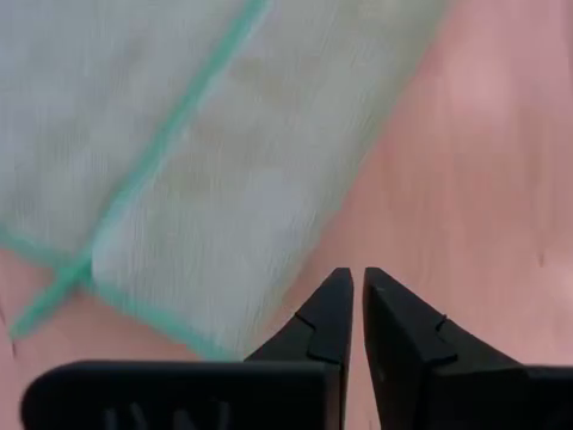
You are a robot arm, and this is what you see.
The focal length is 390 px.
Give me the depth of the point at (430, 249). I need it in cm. 19.0 cm
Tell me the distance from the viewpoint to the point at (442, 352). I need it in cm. 5.8 cm
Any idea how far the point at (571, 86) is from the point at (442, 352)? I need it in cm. 23.7 cm
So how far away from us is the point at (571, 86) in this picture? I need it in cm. 21.6 cm
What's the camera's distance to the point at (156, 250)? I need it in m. 0.157 m
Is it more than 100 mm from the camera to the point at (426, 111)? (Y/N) Y
